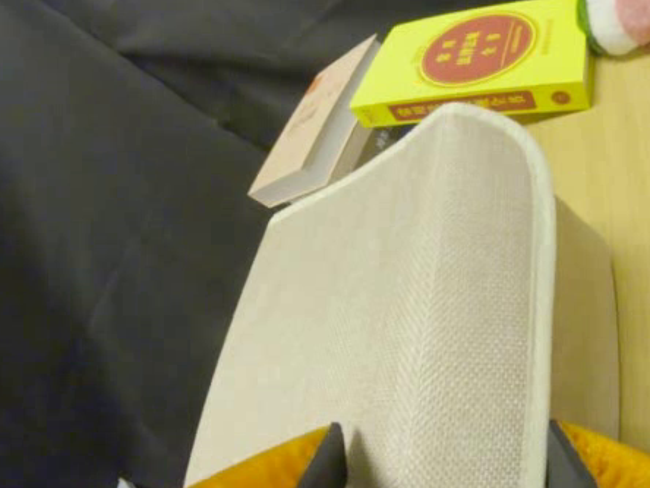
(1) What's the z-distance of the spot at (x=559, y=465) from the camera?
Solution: 10.8cm.
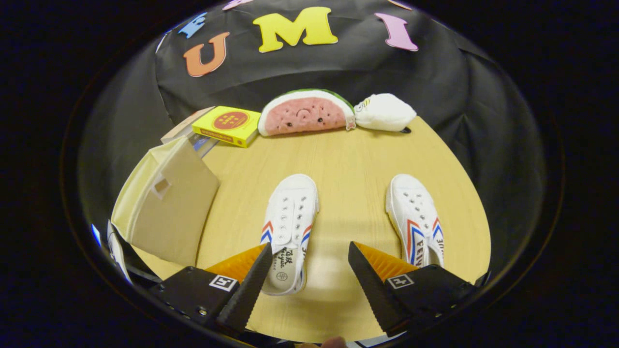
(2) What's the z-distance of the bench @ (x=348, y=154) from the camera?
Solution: 39.1cm.
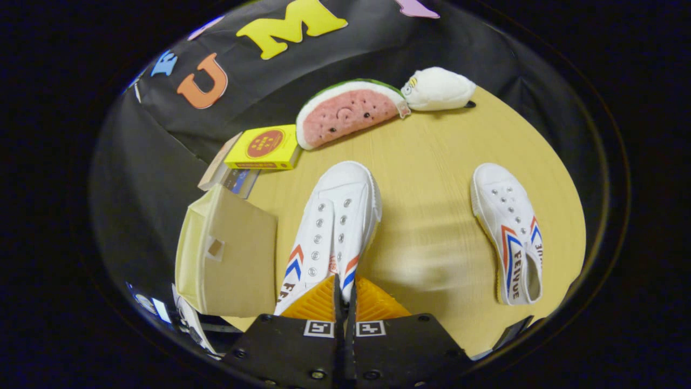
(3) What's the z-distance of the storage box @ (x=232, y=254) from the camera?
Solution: 22.6cm.
